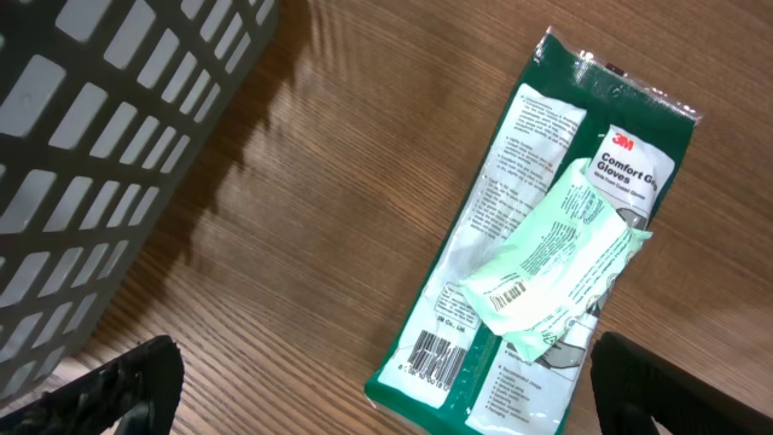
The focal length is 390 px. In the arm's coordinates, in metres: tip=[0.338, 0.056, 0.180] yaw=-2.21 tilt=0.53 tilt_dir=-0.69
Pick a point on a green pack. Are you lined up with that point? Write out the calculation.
Green pack: pixel (454, 381)
Spot straight below the gripper: (377, 284)
Gap right in the image ~ 0.054 m
Gap up in the image ~ -0.064 m
Image right, in the arm's axes = (cos(yaw), sin(yaw)) = (cos(-2.21), sin(-2.21)) = (-0.597, -0.803)
Image up, in the arm's axes = (-sin(yaw), cos(yaw)) = (0.803, -0.597)
Move = gap right * image right + gap up * image up = 0.054 * (-0.597, -0.803) + (-0.064) * (0.803, -0.597) = (-0.084, -0.005) m
Target = tip + move = (0.338, 0.056) + (-0.084, -0.005) = (0.254, 0.051) m
Distance to move = sqrt((-0.084)**2 + (-0.005)**2) = 0.084 m
Lined up (within 0.02 m)? 0.084 >= 0.02, so no
